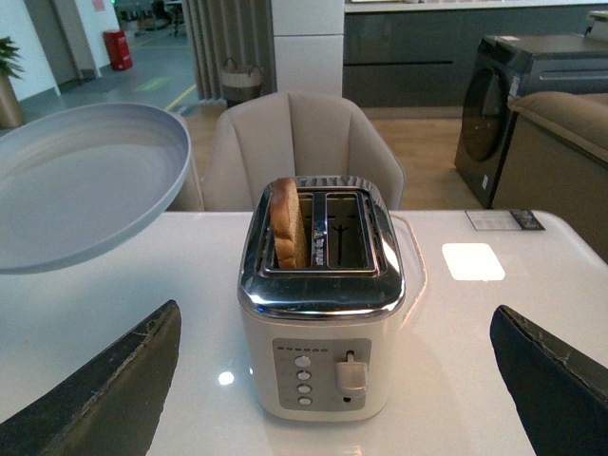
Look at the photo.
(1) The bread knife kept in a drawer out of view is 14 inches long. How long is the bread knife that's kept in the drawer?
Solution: The bread knife in the drawer is 14 inches long.
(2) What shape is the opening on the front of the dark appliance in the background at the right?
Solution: Round
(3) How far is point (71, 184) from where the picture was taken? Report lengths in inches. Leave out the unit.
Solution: 13.2
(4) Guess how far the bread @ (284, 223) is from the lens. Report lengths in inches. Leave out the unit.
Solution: 14.4
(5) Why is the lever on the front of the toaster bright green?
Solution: It isn't green; it's a light grey or beige.
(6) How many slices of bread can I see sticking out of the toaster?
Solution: One
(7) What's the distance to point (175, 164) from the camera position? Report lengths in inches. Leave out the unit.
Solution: 13.1
